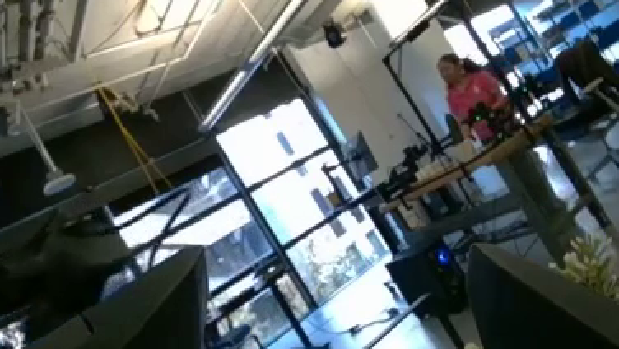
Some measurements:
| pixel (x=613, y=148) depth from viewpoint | 148.1 in |
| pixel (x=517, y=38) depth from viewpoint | 178.9 in |
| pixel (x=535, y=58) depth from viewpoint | 172.2 in |
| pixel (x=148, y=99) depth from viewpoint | 162.8 in |
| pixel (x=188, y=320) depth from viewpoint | 3.6 in |
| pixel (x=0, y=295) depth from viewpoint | 20.7 in |
